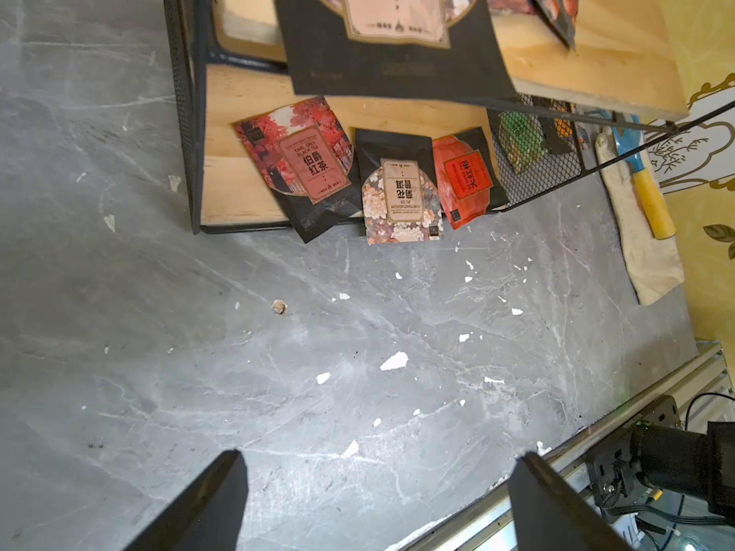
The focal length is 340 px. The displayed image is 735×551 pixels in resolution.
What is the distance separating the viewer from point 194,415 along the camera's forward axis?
0.214m

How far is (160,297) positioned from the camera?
21.6 cm

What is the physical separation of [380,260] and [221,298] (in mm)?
128

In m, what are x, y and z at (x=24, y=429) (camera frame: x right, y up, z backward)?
(-0.177, -0.075, -0.180)

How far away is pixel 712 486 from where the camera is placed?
1.019 feet

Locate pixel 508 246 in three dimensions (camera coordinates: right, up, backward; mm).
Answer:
(154, 29, -368)

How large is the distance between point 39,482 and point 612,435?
0.502 m

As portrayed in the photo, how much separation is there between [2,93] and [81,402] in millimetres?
170

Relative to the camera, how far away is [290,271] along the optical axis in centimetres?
25.6

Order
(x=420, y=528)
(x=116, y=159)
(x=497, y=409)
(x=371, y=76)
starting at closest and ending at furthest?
(x=371, y=76) < (x=116, y=159) < (x=420, y=528) < (x=497, y=409)

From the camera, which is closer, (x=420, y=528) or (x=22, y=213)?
(x=22, y=213)

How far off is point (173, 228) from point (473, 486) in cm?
30.9

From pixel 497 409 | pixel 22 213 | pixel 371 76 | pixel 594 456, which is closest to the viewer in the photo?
pixel 371 76

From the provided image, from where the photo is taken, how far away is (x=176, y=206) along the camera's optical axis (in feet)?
0.749

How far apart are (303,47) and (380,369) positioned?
224 millimetres

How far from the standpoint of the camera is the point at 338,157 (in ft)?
0.881

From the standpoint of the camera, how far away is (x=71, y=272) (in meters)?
0.198

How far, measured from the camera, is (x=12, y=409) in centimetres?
17.9

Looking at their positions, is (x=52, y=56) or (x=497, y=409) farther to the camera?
(x=497, y=409)

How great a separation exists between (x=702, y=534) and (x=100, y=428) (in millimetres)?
701

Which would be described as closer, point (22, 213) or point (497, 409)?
point (22, 213)

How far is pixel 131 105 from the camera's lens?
226 mm

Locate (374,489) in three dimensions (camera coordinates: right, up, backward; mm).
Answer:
(6, -152, -258)
